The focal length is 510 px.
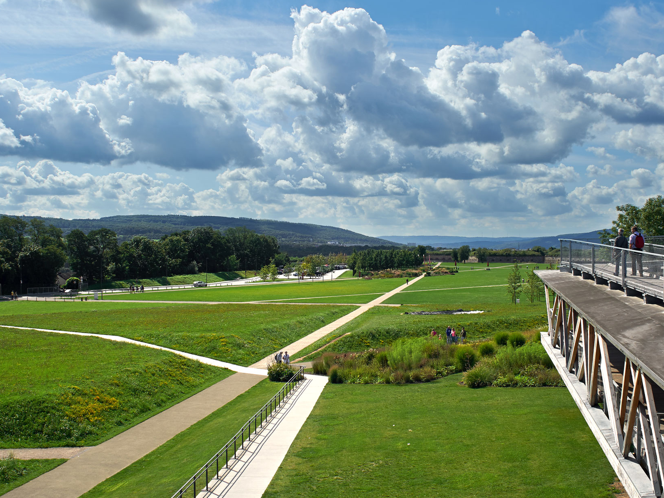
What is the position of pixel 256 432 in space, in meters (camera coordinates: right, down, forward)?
(-3.05, 7.49, 20.83)

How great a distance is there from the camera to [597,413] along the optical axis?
12937 millimetres

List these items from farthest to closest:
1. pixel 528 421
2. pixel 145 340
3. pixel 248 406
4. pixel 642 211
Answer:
pixel 642 211, pixel 145 340, pixel 248 406, pixel 528 421

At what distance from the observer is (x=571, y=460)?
55.9 ft

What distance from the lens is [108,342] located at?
37645mm

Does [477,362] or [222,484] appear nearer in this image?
[222,484]

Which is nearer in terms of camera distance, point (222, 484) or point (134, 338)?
point (222, 484)

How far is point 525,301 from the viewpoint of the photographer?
70.8 meters

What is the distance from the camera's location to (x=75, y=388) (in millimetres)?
25573

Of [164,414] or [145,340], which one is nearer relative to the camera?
[164,414]

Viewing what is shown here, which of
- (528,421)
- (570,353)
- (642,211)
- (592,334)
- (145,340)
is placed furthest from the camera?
(642,211)

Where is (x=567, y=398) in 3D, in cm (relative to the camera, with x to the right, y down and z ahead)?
(1143, 729, 2452)

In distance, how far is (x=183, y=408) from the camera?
27.2 metres

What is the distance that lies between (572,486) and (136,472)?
14876mm

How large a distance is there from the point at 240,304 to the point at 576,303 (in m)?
55.6

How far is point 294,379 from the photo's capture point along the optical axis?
31.1 meters

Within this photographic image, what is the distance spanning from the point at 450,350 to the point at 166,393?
741 inches

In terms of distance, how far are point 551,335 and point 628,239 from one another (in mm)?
5448

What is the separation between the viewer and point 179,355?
118ft

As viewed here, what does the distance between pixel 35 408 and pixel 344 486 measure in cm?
1540

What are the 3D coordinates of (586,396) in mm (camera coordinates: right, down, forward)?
(7278, 4214, 14436)

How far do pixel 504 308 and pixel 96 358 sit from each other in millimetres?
42850

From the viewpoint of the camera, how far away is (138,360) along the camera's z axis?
32.4 metres
